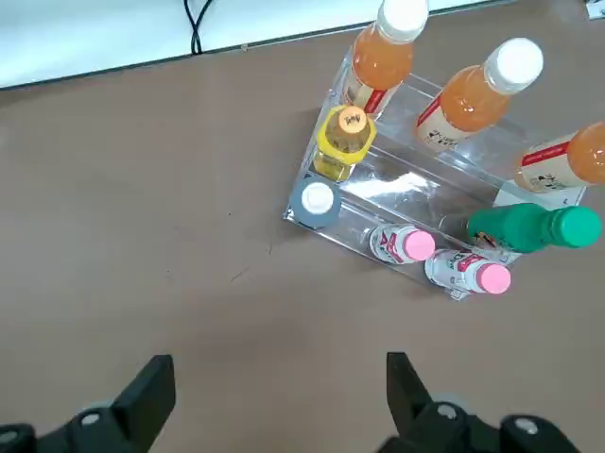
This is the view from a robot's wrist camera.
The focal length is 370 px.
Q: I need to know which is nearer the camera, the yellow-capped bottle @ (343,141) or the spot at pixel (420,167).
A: the yellow-capped bottle @ (343,141)
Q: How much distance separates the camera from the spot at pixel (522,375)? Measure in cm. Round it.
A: around 66 centimetres
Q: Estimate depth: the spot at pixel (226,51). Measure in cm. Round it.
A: around 68 centimetres
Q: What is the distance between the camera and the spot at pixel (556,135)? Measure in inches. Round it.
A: around 26 inches
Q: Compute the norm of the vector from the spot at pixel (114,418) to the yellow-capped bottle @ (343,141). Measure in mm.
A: around 334 millimetres
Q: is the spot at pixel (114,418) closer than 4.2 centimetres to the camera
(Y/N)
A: N
